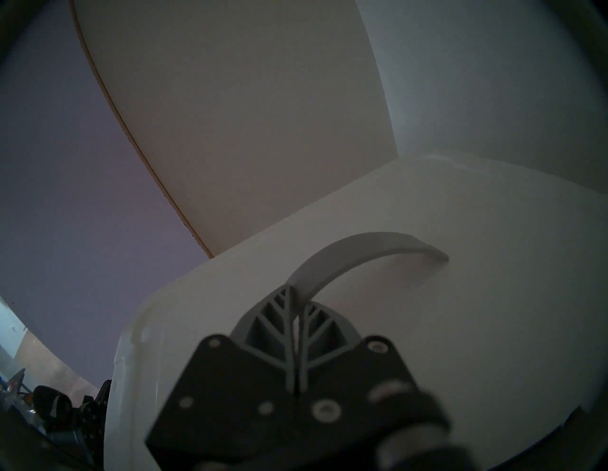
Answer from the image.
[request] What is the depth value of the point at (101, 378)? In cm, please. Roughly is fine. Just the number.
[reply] 48
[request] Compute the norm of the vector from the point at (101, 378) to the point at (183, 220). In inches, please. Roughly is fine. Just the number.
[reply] 20
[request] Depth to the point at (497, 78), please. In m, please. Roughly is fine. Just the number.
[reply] 0.27
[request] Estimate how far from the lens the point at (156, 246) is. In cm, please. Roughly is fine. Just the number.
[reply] 43
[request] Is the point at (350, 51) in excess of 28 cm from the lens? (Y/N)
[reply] Y
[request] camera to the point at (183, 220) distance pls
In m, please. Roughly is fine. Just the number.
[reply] 0.43
